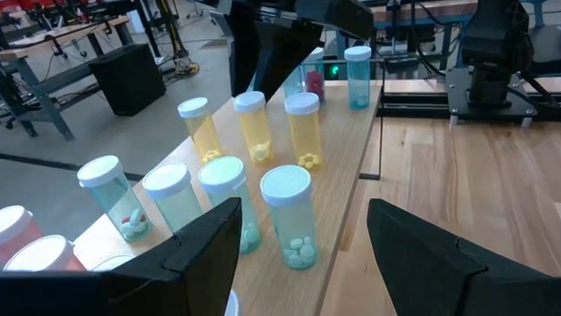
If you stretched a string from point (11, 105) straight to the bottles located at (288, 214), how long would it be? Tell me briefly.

Around 390.9 cm.

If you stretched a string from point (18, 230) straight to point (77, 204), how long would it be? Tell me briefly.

Around 211.0 cm.

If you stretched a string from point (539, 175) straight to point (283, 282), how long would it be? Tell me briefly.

Around 41.2 cm.

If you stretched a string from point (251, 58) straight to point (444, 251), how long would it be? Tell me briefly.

Around 24.0 cm.

